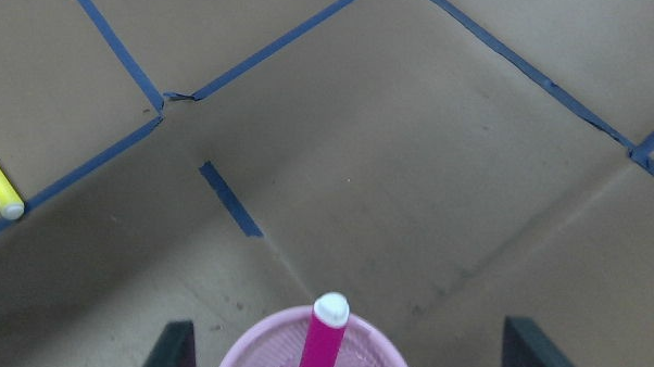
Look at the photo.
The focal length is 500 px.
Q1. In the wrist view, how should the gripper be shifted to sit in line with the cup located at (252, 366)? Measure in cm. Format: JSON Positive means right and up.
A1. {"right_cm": -3.8, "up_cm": -4.8}

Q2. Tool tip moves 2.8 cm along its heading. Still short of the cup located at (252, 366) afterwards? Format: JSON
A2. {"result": true}

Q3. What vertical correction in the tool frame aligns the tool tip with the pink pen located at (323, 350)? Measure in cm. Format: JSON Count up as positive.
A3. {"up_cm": -3.0}

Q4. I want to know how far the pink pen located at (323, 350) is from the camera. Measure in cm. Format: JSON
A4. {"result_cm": 21.1}

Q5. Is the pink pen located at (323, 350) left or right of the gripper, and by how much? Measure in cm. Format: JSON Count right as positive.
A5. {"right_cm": -0.6}

